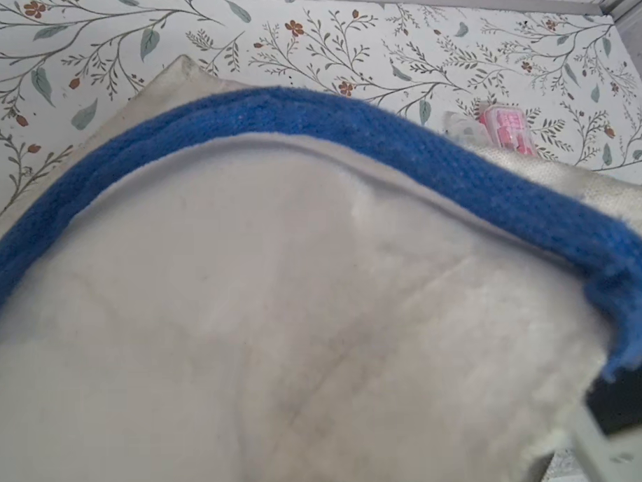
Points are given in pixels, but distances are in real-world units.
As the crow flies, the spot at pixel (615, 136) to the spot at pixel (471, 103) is 20.6 cm.
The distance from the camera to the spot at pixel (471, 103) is 53.2 cm.
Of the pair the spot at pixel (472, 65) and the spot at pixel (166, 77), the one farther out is the spot at pixel (472, 65).
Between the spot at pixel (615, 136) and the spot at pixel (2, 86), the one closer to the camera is the spot at pixel (2, 86).
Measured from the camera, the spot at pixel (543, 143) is 55.9 cm away.
